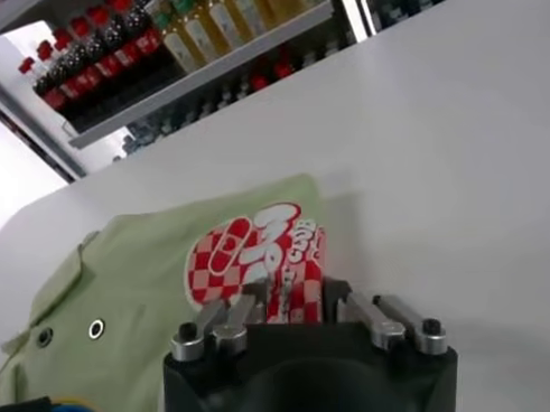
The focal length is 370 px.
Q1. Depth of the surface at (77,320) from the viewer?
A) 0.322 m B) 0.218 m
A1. A

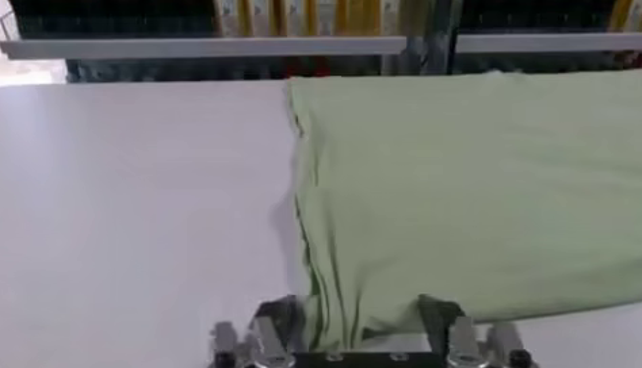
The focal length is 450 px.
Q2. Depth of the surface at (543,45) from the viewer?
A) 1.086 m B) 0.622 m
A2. A

